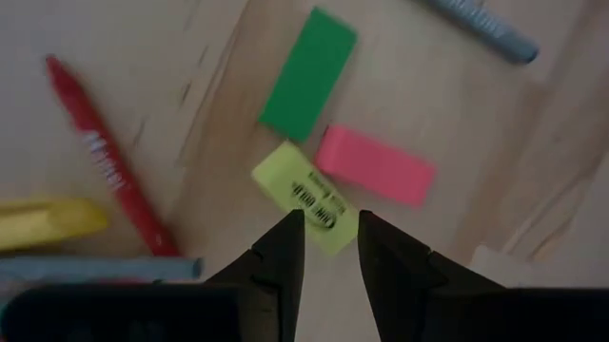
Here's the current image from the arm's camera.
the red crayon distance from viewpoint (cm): 11.1
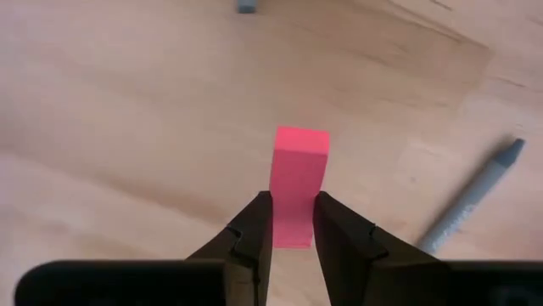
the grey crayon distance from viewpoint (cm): 14.0
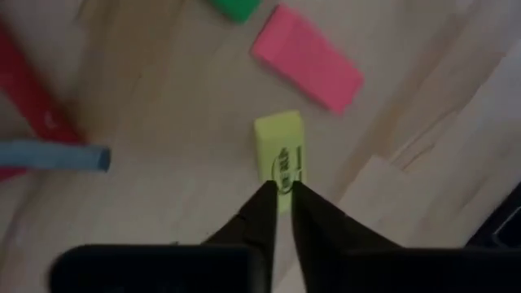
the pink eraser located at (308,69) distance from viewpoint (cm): 10.7
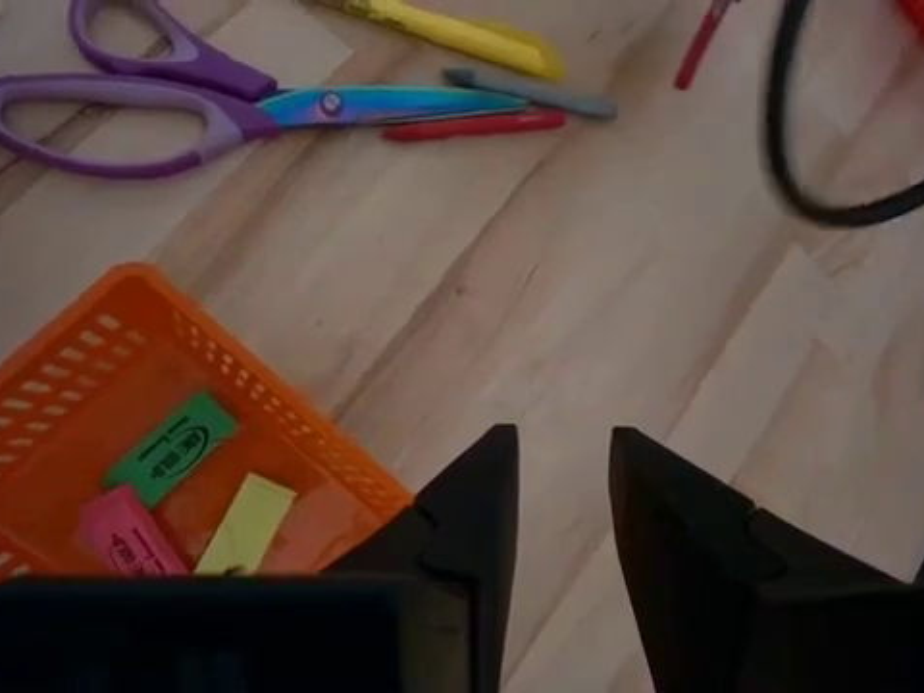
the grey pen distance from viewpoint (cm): 29.1
